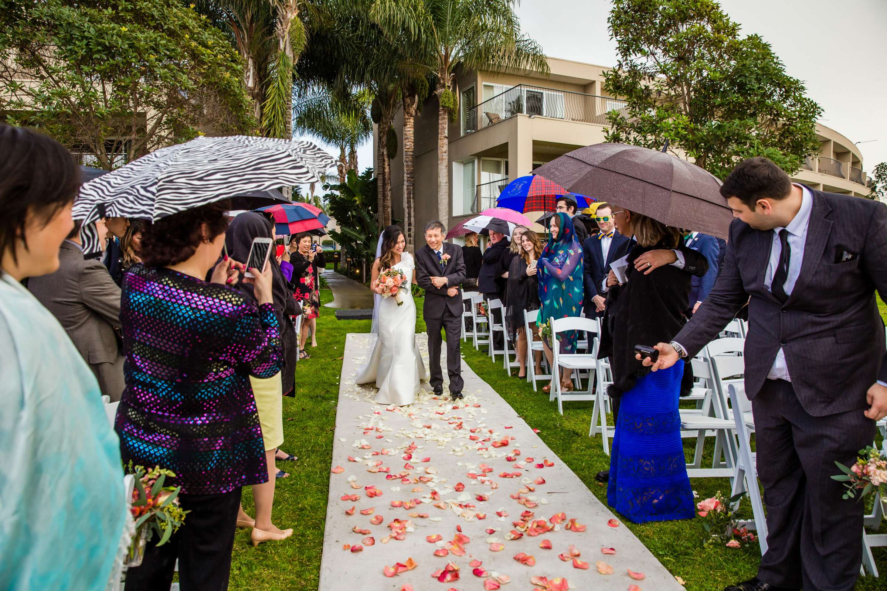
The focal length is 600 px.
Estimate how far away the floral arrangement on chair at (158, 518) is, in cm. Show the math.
Edges: (139, 465), (136, 566)
Actual size ≈ 34.0 cm
Apparent size = √((139 - 136)² + (566 - 465)²) = 101 px
Depth = focal length · actual size / apparent size = 600 · 34.0 / 101 = 202.0 cm
